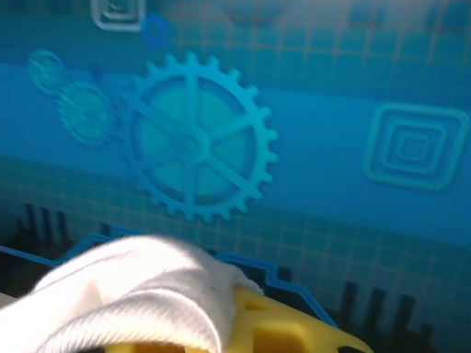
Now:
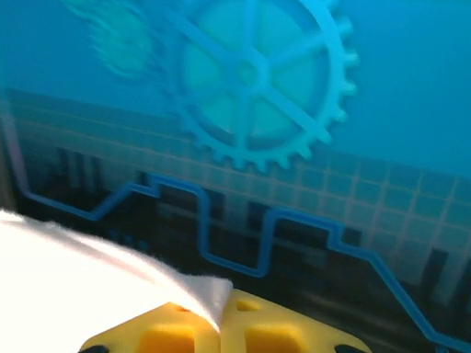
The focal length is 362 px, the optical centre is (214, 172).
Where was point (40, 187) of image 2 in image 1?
[6, 239]
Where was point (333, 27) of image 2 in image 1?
[256, 111]
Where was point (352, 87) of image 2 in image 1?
[275, 157]
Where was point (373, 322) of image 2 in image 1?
hidden
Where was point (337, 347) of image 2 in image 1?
on the gripper
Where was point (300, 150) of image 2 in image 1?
[238, 205]
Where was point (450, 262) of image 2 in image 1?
[360, 291]
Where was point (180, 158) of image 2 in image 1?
[138, 212]
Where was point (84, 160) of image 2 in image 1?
[50, 214]
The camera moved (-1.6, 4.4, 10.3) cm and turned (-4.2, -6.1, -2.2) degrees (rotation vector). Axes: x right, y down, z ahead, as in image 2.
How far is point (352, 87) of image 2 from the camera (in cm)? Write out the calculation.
Match in image 1: (275, 157)
Lens distortion: small
Corrected for the turn = (275, 157) rotated by (4.2, 6.1, 2.2) degrees = (317, 133)
Parallax in y = 133 - 87 = 46 px
Pixels from centre = 133 - 172 = -39 px
Depth = (focal length × move down - pixels from centre × move ahead) / parallax = (362 × 4.4 - (-39) × 10.3) / 46 = (1592.8 - (-401.7)) / 46 = 1994.5 / 46 = 43.4 cm
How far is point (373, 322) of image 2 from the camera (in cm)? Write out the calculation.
Match in image 1: hidden, so can't triangulate
Depth by eye ≈ 55.9 cm
